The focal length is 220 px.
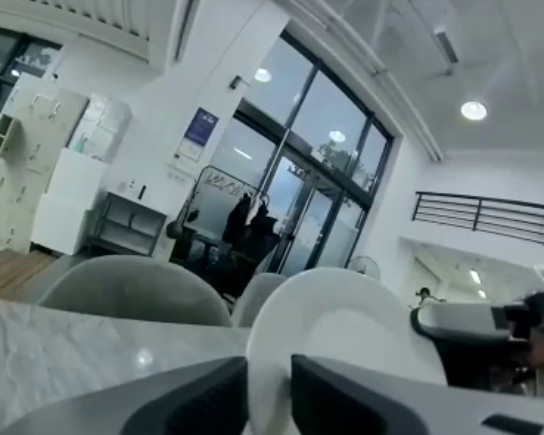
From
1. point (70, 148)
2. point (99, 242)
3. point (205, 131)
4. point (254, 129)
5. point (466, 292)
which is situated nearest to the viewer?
point (70, 148)

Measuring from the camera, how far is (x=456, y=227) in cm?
421.0

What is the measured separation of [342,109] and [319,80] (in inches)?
30.66

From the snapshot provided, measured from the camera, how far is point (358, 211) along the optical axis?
15.897 feet

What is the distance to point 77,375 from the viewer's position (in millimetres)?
117

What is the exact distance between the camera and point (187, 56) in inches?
103.14

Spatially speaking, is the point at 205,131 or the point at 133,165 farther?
the point at 205,131

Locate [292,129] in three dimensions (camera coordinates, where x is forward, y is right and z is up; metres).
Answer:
(3.849, 0.361, 1.559)

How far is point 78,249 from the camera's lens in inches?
74.63

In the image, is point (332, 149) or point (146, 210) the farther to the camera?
point (332, 149)

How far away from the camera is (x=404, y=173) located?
16.515ft

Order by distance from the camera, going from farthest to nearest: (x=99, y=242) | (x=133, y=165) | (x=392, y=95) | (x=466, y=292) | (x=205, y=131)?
(x=466, y=292)
(x=392, y=95)
(x=205, y=131)
(x=133, y=165)
(x=99, y=242)

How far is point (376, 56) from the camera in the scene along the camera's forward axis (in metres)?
3.597

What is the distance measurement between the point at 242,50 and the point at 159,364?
387.0 centimetres

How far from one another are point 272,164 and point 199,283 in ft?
11.384

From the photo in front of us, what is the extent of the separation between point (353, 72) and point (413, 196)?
3.368 meters

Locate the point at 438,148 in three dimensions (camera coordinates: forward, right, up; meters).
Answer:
(4.989, 4.262, 1.905)

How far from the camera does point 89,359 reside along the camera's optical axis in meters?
0.140

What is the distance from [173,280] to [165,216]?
2386 mm

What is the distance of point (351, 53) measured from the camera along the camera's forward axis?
3794 mm

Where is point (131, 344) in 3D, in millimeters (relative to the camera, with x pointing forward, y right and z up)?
(192, -153, -133)

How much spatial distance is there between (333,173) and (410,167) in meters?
2.479
